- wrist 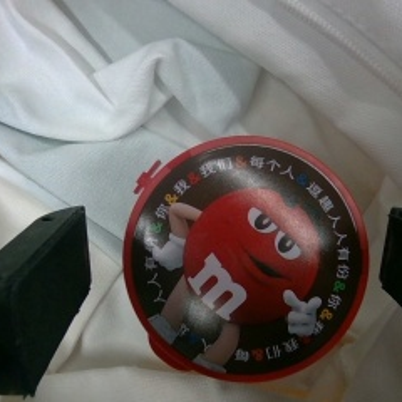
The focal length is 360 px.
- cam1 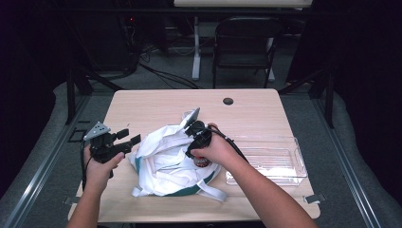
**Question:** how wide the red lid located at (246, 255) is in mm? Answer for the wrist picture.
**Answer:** 62 mm.

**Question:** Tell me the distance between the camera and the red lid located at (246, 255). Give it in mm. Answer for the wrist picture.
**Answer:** 90 mm.

